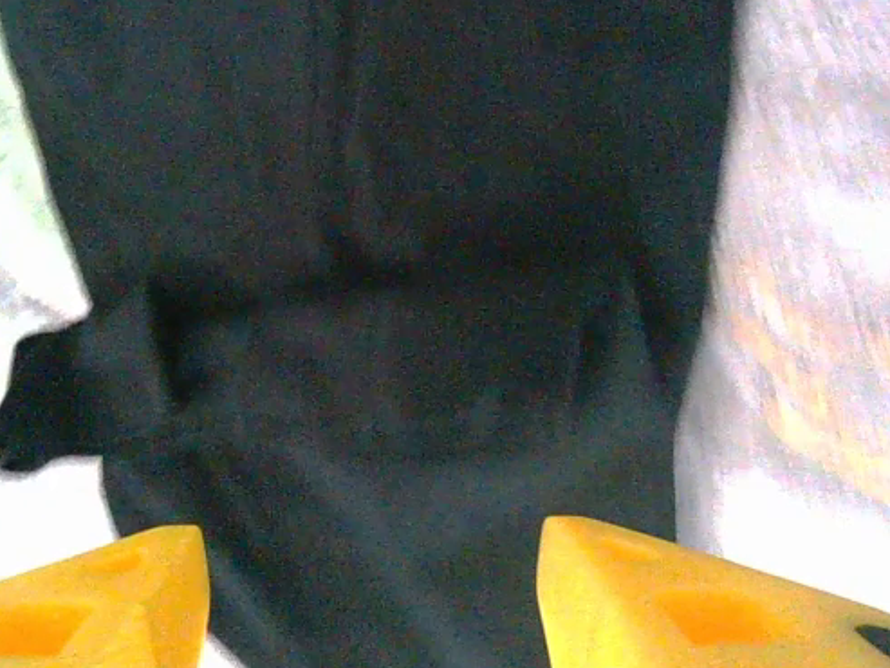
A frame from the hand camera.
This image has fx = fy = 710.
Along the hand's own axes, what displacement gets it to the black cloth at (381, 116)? Right 0.2 inches, up 1.3 inches, forward 4.8 inches.
